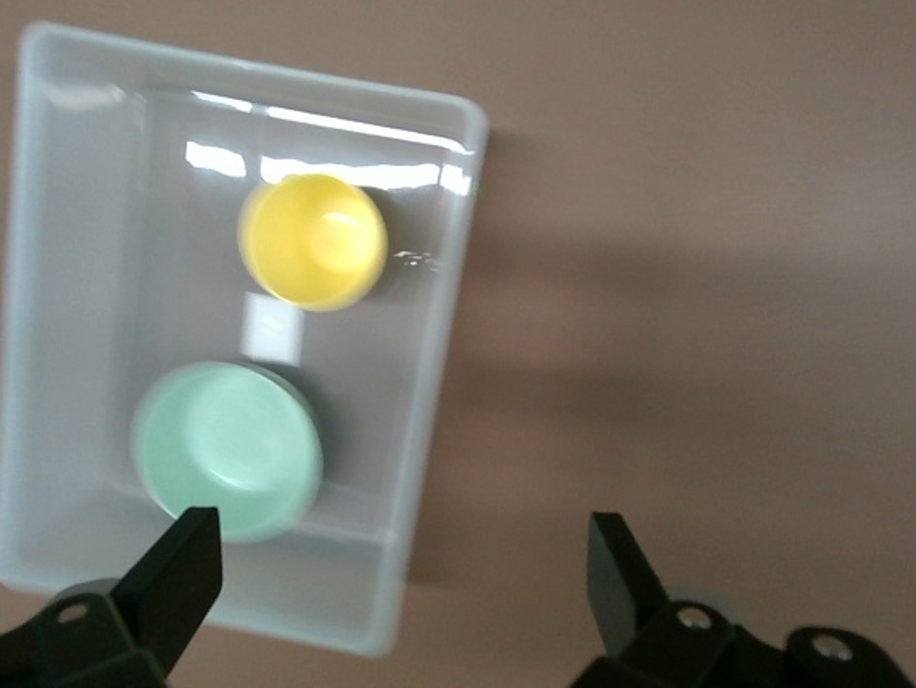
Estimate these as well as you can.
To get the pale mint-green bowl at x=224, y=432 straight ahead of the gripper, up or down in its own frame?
Down
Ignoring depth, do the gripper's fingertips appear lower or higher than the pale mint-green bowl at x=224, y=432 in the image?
Lower
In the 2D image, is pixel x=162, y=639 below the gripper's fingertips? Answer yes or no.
Yes
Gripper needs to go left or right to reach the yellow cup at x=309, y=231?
Left
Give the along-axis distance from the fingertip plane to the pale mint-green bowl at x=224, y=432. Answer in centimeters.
28.4 cm
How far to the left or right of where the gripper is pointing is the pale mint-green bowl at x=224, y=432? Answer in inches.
5.9 in left
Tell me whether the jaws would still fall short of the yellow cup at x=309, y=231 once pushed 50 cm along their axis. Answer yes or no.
No
